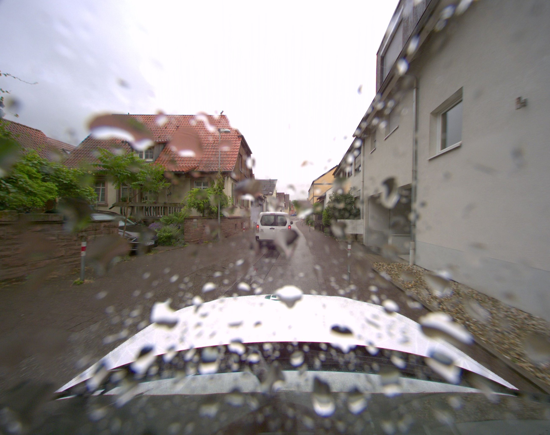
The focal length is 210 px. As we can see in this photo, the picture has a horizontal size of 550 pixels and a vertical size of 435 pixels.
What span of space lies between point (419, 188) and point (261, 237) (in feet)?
21.1

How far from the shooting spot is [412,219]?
6373 mm

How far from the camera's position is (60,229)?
16.6ft

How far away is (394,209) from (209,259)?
10.4 meters

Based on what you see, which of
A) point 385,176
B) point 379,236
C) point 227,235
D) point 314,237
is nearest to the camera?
point 385,176

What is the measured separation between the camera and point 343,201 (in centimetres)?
1265

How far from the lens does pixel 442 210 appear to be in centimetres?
516

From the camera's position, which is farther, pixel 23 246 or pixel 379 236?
pixel 379 236

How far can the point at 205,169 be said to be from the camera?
43.5 ft

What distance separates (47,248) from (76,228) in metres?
0.73

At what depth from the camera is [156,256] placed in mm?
7410

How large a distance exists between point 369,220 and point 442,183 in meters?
7.07

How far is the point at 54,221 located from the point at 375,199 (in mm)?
13180

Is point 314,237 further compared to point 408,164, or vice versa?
point 314,237

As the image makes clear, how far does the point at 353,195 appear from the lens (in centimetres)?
1301

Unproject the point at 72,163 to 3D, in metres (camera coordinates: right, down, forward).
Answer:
(-13.93, -3.54, 13.86)

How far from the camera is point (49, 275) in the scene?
479cm

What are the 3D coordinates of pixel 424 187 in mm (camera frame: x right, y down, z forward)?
(4230, -825, 5963)

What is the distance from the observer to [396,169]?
7.91 meters

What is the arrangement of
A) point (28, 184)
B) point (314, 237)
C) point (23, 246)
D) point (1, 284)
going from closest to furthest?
point (1, 284) < point (23, 246) < point (28, 184) < point (314, 237)

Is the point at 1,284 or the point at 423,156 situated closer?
the point at 1,284

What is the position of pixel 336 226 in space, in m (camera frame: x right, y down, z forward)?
(3.63, 0.64, 12.92)

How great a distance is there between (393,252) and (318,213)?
25745 mm
